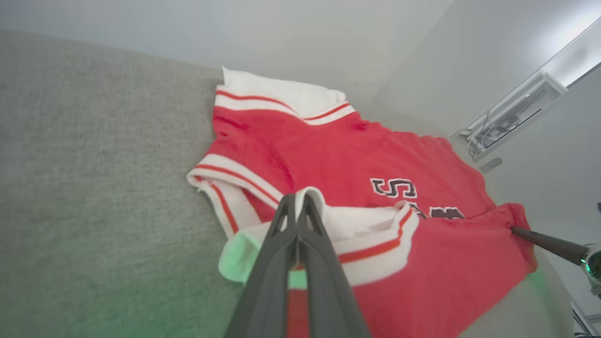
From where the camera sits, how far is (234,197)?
165 mm

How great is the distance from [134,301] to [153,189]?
0.065 metres

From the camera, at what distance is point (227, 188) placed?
0.168 meters

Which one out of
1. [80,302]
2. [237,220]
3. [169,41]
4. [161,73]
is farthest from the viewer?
[169,41]

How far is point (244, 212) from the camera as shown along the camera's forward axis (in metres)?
0.162

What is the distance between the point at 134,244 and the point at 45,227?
0.043 m

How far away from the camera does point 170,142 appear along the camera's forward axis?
0.180 m

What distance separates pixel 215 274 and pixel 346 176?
161 mm

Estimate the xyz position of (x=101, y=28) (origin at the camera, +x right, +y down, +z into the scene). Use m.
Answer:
(-0.271, -0.180, 0.300)

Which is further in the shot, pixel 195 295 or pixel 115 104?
pixel 115 104

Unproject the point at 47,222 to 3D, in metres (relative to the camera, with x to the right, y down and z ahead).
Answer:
(-0.129, 0.032, 0.111)

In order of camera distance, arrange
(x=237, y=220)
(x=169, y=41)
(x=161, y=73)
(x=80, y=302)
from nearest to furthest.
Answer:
(x=80, y=302)
(x=237, y=220)
(x=161, y=73)
(x=169, y=41)

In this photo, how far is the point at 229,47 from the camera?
0.386m

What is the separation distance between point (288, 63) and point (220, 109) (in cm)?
28.2

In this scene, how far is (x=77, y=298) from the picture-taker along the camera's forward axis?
0.098 m

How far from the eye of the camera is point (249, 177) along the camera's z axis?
181mm

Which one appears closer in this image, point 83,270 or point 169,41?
point 83,270

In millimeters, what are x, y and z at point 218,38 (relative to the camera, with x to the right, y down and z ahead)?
(-132, -197, 369)

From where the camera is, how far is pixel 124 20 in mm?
304

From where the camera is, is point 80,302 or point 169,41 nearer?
point 80,302

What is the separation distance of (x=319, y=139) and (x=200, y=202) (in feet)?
0.493

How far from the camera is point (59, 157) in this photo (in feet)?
0.442

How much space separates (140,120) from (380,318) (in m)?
0.231
